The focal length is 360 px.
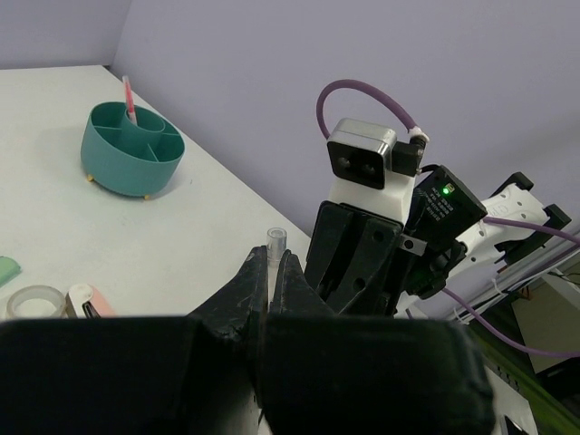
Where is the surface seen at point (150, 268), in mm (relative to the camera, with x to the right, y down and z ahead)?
(-203, 70, 518)

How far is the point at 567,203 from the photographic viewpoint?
641 mm

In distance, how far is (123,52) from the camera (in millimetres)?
828

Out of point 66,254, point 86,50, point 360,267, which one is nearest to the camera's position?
point 360,267

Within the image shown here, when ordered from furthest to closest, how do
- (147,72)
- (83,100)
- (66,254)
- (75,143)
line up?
(147,72)
(83,100)
(75,143)
(66,254)

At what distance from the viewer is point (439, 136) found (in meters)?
0.67

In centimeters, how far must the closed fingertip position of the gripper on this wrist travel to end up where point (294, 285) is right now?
4.7

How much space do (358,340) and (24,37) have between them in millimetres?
839

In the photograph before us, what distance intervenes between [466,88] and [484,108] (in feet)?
0.16

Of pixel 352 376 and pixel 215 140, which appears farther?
pixel 215 140

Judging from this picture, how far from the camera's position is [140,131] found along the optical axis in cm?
53.6

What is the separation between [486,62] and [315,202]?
41.9 cm

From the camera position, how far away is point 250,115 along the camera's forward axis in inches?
30.94

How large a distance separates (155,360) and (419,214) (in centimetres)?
29.1

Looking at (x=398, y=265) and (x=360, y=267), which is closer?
(x=360, y=267)

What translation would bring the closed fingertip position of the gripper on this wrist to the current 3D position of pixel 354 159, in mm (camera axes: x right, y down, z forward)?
(49, -57, 87)

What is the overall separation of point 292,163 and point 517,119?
1.429ft

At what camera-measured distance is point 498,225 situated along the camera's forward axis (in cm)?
42.4

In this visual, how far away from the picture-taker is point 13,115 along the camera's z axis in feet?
1.86

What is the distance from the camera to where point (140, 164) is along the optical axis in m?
0.53

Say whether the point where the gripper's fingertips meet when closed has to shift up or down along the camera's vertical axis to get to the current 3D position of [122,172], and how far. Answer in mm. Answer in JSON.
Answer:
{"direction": "up", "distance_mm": 89}

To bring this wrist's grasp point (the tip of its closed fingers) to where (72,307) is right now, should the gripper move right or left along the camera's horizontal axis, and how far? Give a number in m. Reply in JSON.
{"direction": "left", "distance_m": 0.238}

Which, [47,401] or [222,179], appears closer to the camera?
[47,401]

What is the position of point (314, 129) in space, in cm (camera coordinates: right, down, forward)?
(5.3, -19.3, 75.0)

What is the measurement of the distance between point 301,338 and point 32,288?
0.47 m

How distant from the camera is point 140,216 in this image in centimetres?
57.3

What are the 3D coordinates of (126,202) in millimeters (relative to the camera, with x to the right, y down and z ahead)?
(-266, -30, 575)
